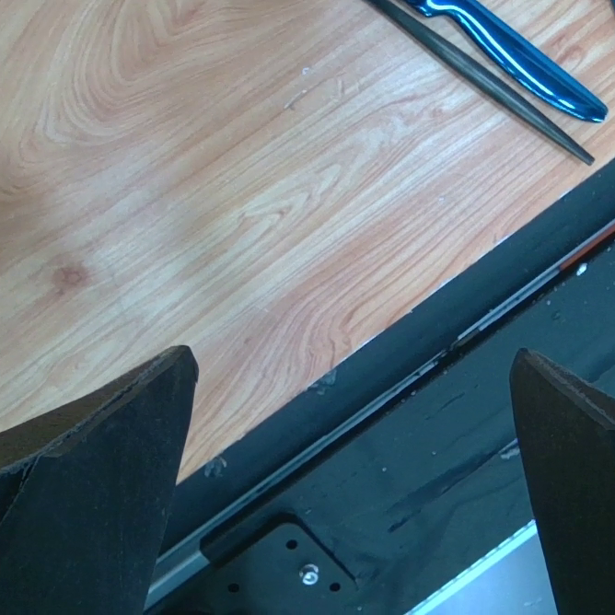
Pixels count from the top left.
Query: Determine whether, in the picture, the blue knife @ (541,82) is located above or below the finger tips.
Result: above
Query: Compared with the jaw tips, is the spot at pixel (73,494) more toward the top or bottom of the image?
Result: bottom
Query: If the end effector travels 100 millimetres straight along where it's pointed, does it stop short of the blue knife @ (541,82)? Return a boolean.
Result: true
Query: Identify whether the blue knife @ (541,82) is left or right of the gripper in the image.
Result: right
